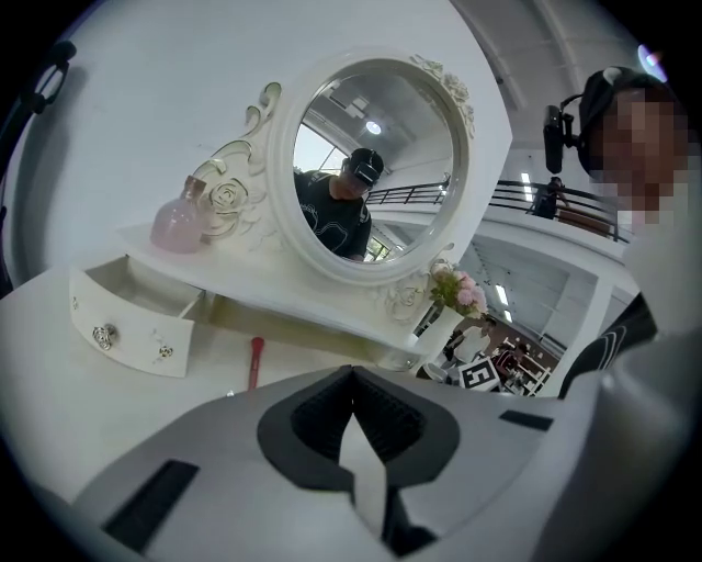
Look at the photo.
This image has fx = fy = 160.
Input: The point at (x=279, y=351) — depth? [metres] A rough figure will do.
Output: 0.27 metres
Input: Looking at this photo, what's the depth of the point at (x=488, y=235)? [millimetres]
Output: 2162 millimetres
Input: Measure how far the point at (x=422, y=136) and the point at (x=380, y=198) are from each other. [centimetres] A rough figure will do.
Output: 236 centimetres
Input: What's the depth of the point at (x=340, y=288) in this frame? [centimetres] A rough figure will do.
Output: 39 centimetres
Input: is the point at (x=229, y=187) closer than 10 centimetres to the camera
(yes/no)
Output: No
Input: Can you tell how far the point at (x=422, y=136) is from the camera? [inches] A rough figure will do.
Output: 142 inches
